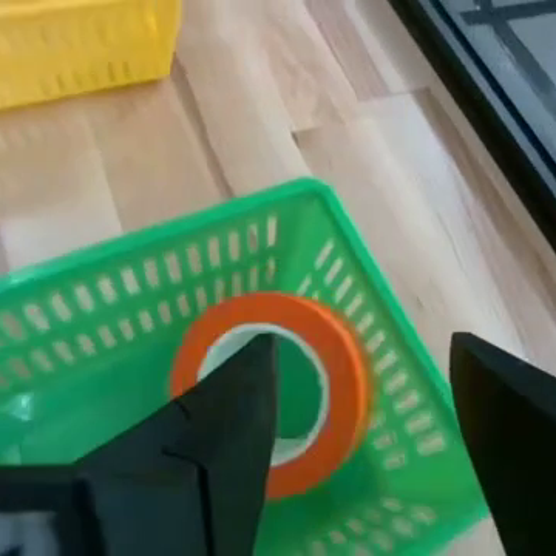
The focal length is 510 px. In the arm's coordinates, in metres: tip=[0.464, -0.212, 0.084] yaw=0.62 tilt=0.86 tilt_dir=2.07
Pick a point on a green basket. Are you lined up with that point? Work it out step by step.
Green basket: at (2, 376)
Spot straight below the gripper: (344, 406)
Gap right in the image ≈ -0.107 m
Gap up in the image ≈ 0.012 m
Image right, in the arm's axes = (cos(yaw), sin(yaw)) = (cos(0.62), sin(0.62)) = (0.814, 0.581)
Image up, in the arm's axes = (-sin(yaw), cos(yaw)) = (-0.581, 0.814)
Move = gap right × image right + gap up × image up = -0.107 × (0.814, 0.581) + 0.012 × (-0.581, 0.814) = (-0.094, -0.052) m
New position = tip + move = (0.464, -0.212) + (-0.094, -0.052) = (0.370, -0.264) m
Length of the move = √((-0.094)² + (-0.052)²) = 0.107 m
Lined up (within 0.02 m)? 0.107 ≥ 0.02, so no
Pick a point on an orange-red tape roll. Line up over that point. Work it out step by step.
Orange-red tape roll: at (266, 311)
Spot straight below the gripper: (344, 406)
Gap right in the image ≈ -0.024 m
Gap up in the image ≈ 0.027 m
Image right, in the arm's axes = (cos(yaw), sin(yaw)) = (cos(0.62), sin(0.62)) = (0.814, 0.581)
Image up, in the arm's axes = (-sin(yaw), cos(yaw)) = (-0.581, 0.814)
Move = gap right × image right + gap up × image up = -0.024 × (0.814, 0.581) + 0.027 × (-0.581, 0.814) = (-0.035, 0.008) m
New position = tip + move = (0.464, -0.212) + (-0.035, 0.008) = (0.429, -0.204) m
Length of the move = √((-0.035)² + 0.008²) = 0.036 m
Lined up to begin with (within 0.02 m)? 0.036 ≥ 0.02, so no
